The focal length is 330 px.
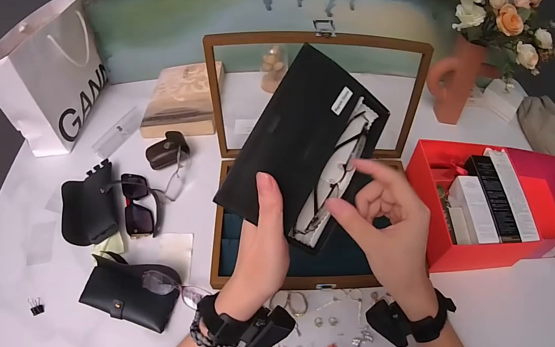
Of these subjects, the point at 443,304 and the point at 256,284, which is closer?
the point at 256,284

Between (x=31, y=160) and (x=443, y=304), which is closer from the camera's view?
(x=443, y=304)

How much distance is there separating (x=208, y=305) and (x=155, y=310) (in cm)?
20.6

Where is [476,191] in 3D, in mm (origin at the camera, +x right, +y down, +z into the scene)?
(347, 21, 491)

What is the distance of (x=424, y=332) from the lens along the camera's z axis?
29.9 centimetres

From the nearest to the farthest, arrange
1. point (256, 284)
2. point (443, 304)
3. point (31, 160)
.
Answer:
point (256, 284) → point (443, 304) → point (31, 160)

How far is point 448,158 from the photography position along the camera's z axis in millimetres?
560

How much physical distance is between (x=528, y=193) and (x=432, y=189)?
0.758 ft

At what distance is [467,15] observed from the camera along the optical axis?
0.499 m

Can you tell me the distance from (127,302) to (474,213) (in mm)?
579

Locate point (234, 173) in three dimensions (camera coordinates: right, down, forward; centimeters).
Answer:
(-3.6, -0.1, 26.9)

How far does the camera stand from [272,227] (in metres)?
0.264

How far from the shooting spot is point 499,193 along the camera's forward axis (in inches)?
19.32

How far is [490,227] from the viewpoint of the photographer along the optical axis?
0.446 m

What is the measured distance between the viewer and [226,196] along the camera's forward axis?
0.266 meters

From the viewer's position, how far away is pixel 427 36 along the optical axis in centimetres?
76.3

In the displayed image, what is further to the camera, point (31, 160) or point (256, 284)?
point (31, 160)

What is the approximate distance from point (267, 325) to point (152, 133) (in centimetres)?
55.7

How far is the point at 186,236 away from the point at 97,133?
400 millimetres

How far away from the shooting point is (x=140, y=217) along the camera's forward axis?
22.85 inches

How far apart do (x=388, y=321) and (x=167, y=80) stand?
748 mm

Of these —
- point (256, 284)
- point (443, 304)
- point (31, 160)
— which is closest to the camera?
point (256, 284)

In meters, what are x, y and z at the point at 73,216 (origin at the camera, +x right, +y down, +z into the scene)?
(-0.402, 0.076, 0.549)
